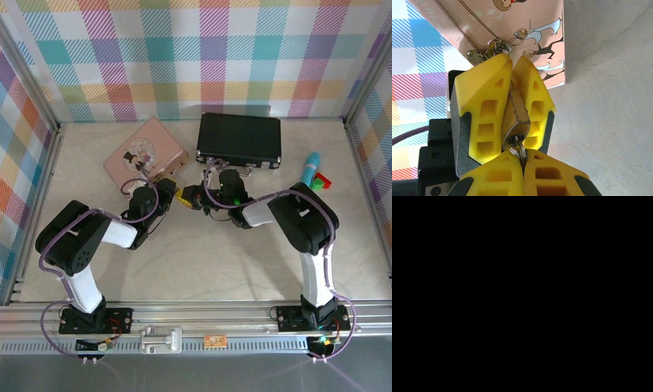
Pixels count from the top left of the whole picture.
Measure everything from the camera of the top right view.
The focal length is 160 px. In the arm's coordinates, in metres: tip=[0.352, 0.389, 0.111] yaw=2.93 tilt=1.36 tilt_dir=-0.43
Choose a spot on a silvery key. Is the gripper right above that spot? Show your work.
Silvery key: at (521, 148)
Going straight down, the gripper lands at: (523, 159)
Error right in the picture ≈ 0.007 m
Error up in the picture ≈ 0.011 m
Picture right, in the arm's axes = (cos(yaw), sin(yaw)) = (cos(2.93), sin(2.93)) = (-0.978, 0.210)
Picture up, in the arm's axes = (-sin(yaw), cos(yaw)) = (-0.210, -0.978)
Move = error right · picture right + error up · picture up = 0.007 · (-0.978, 0.210) + 0.011 · (-0.210, -0.978) = (-0.009, -0.009) m
Goal = tip + move = (0.352, 0.389) + (-0.009, -0.009) = (0.343, 0.380) m
Length of the move = √((-0.009)² + (-0.009)²) = 0.013 m
Lined up (within 0.02 m)? 0.013 < 0.02, so yes
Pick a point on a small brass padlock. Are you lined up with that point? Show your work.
Small brass padlock: at (515, 107)
Going straight down, the gripper lands at: (523, 159)
Error right in the picture ≈ -0.002 m
Error up in the picture ≈ 0.031 m
Picture right, in the arm's axes = (cos(yaw), sin(yaw)) = (cos(2.93), sin(2.93)) = (-0.978, 0.210)
Picture up, in the arm's axes = (-sin(yaw), cos(yaw)) = (-0.210, -0.978)
Move = error right · picture right + error up · picture up = -0.002 · (-0.978, 0.210) + 0.031 · (-0.210, -0.978) = (-0.005, -0.031) m
Goal = tip + move = (0.352, 0.389) + (-0.005, -0.031) = (0.347, 0.358) m
Length of the move = √((-0.005)² + (-0.031)²) = 0.031 m
Lined up (within 0.02 m)? 0.031 ≥ 0.02, so no
